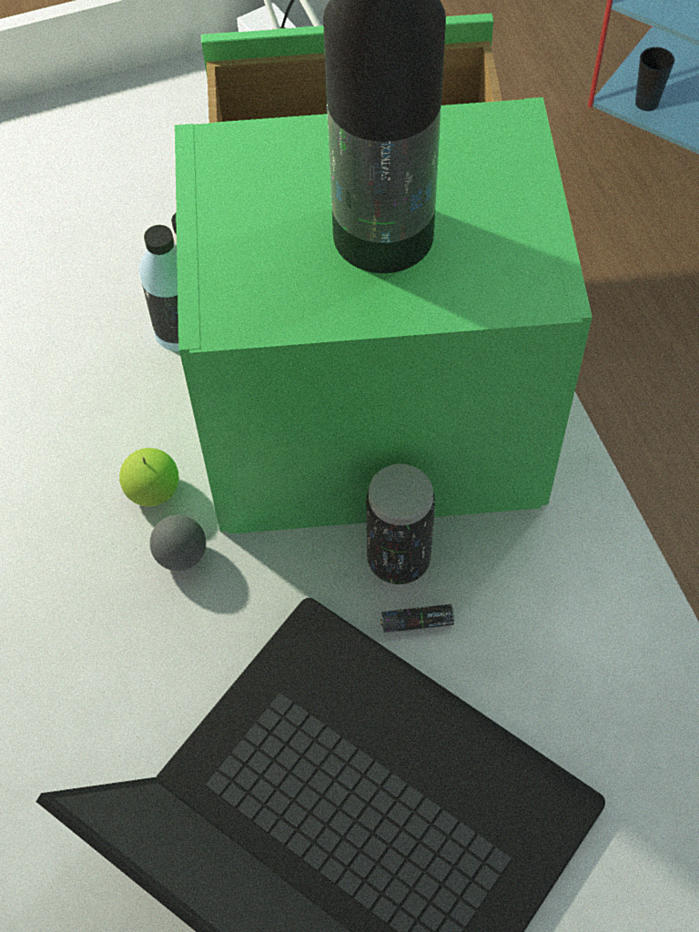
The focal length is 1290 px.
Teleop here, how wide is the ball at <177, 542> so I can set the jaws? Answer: 0.05 metres.
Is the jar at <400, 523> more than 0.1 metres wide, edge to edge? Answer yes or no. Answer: No.
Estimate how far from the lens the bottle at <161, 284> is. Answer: 1.36 metres.
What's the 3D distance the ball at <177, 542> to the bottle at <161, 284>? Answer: 0.28 metres.
